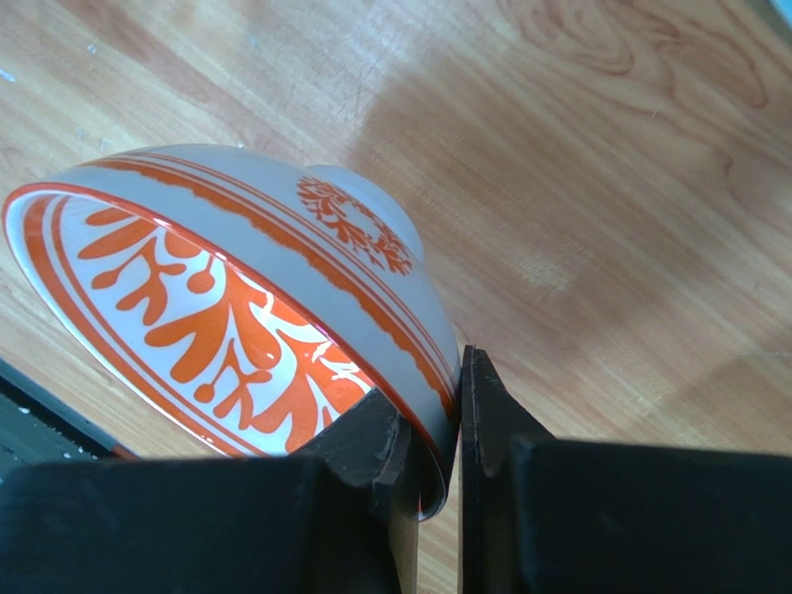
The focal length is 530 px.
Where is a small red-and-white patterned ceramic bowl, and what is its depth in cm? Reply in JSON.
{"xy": [233, 238], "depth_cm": 8.5}
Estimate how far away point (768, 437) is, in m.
0.20
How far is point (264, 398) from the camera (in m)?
0.17
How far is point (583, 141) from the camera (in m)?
0.17
